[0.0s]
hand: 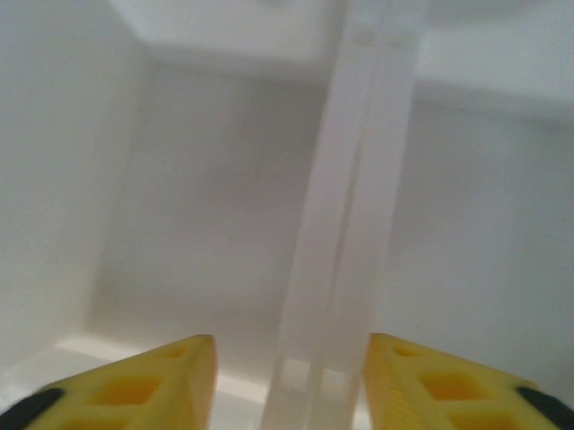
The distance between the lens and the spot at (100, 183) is 16.6 centimeters.
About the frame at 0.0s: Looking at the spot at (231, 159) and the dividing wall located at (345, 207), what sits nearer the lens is the dividing wall located at (345, 207).
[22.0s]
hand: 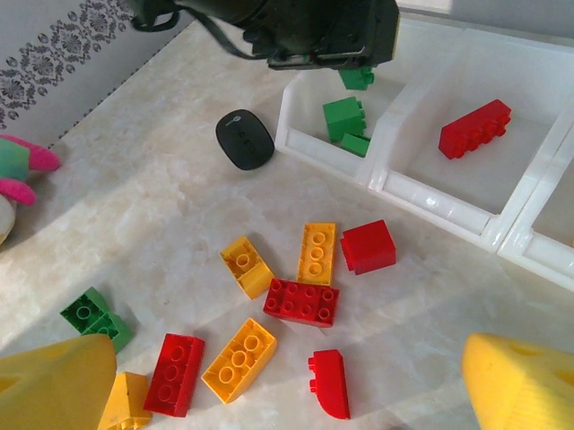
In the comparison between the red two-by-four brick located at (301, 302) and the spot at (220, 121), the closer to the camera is the red two-by-four brick located at (301, 302).
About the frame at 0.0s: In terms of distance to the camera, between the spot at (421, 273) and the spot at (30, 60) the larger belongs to the spot at (421, 273).
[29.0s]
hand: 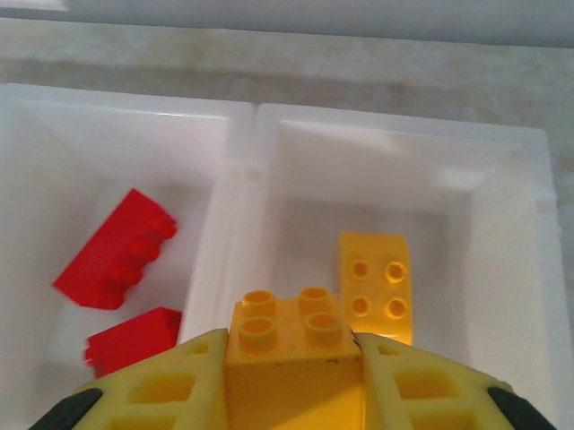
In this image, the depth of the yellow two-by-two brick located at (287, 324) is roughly 9.1 centimeters.
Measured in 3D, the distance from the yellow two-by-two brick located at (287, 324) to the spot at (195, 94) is 21.2 centimeters.
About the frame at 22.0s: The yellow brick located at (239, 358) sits 30.0 centimeters from the camera.
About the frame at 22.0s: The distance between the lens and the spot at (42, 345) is 37.6 centimeters.
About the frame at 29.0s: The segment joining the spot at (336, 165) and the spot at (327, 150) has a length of 1.3 centimeters.
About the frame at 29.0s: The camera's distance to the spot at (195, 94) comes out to 25.5 centimeters.
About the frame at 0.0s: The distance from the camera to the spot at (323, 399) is 8.4 centimeters.
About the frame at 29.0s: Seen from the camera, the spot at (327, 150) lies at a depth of 16.2 centimeters.
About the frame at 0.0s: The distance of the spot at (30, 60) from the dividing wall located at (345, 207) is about 12.2 centimeters.
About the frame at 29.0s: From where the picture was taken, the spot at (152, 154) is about 18.9 centimeters away.
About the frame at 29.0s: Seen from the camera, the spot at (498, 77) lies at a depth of 24.8 centimeters.
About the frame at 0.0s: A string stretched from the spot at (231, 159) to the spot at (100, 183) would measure 6.3 centimeters.
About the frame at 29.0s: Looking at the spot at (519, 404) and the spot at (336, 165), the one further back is the spot at (336, 165).
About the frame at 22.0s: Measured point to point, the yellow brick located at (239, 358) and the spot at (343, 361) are 8.9 centimeters apart.
